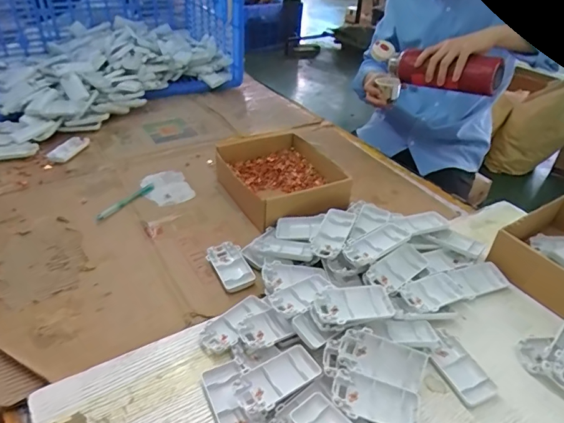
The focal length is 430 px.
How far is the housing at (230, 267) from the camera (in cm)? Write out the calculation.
Edges: (218, 244), (242, 289)
Real size ≈ 7.6 cm
Apparent size = √((242 − 218)² + (289 − 244)²) = 51 px
Distance = focal length × real size / apparent size = 430 × 7.6 / 51 = 64.1 cm
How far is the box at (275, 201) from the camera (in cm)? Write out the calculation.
Edges: (218, 181), (352, 181)
Real size ≈ 25.1 cm
Apparent size = 352 − 218 = 134 px
Distance = focal length × real size / apparent size = 430 × 25.1 / 134 = 80.5 cm
